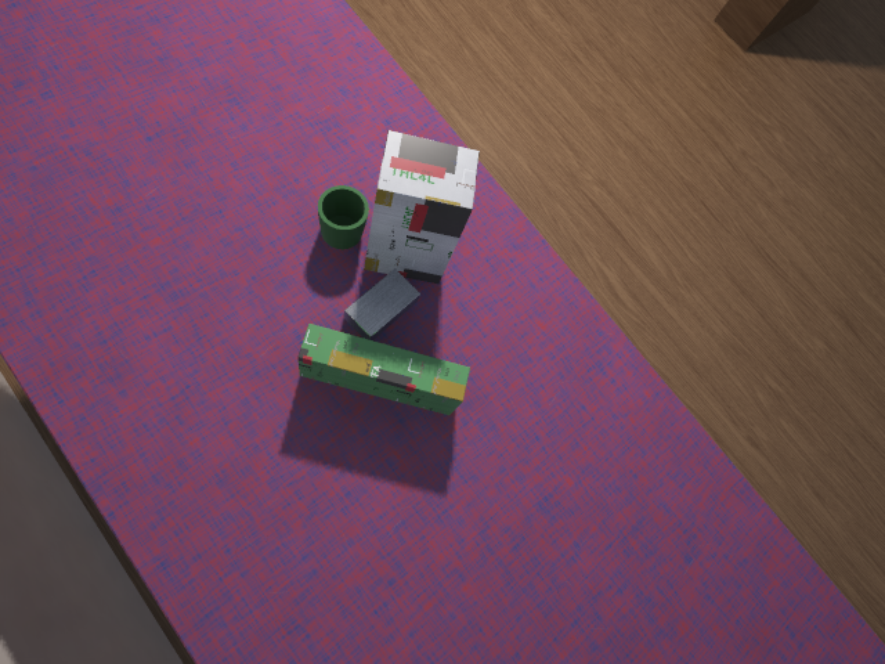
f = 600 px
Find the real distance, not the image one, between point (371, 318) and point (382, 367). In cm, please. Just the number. 8.7
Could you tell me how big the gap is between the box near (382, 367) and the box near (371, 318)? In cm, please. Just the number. 2.0
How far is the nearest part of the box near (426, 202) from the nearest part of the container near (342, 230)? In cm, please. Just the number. 0.6
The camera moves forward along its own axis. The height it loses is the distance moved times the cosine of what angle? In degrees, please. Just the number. 22
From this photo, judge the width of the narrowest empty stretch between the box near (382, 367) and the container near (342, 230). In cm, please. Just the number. 12.7
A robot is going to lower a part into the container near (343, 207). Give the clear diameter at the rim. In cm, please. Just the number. 5.0
